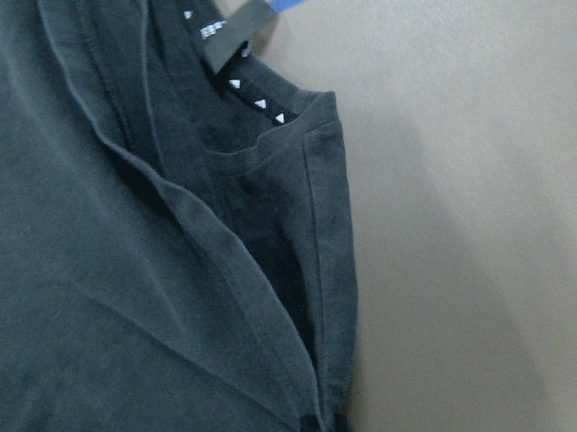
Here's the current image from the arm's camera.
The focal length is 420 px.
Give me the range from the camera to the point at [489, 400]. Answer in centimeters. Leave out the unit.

19.0

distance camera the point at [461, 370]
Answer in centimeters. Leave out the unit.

19.5

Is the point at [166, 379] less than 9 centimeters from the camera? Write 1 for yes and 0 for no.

0

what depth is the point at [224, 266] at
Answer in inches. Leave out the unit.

7.6

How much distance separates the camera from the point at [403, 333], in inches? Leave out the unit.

8.0

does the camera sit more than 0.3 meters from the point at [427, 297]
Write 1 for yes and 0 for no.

0

